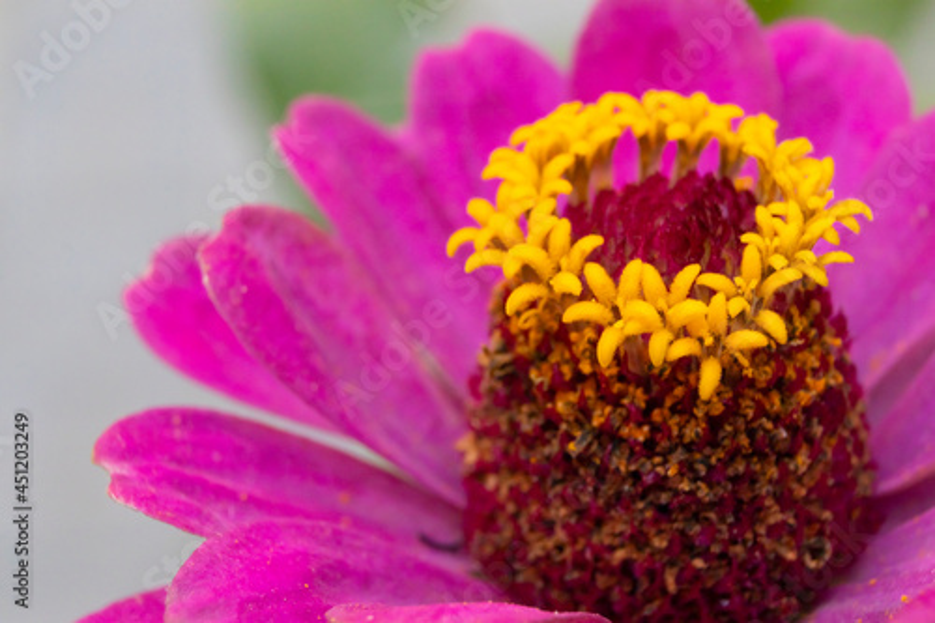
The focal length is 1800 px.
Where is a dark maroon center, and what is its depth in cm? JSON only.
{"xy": [668, 223], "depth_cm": 9.1}
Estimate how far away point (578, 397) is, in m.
0.091
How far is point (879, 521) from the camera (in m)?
0.098
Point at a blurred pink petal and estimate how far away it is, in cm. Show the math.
Pixel: (255, 479)
Endpoints: (98, 449), (457, 517)
Apparent size = sqrt((457 - 98)^2 + (517 - 449)^2) = 365 px
Actual size: about 1.9 cm
Depth = focal length * actual size / apparent size = 1800 * 1.9 / 365 = 9.4 cm
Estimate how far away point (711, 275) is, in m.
0.089
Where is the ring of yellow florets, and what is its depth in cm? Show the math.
Pixel: (642, 287)
Endpoints: (470, 208), (859, 231)
Apparent size = sqrt((859 - 470)^2 + (231 - 208)^2) = 390 px
Actual size: about 2.0 cm
Depth = focal length * actual size / apparent size = 1800 * 2.0 / 390 = 9.2 cm
